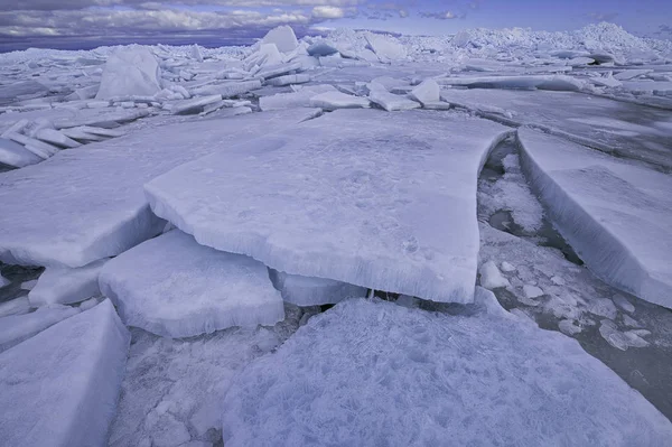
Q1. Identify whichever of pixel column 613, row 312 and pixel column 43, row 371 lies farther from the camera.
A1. pixel column 613, row 312

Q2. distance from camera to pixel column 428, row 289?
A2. 2.08 metres

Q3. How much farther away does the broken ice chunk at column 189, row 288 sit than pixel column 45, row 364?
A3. 0.47 metres

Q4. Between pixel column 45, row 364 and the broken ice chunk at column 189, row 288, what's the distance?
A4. 0.68 metres

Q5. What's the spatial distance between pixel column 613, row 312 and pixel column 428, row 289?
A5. 1.02 metres

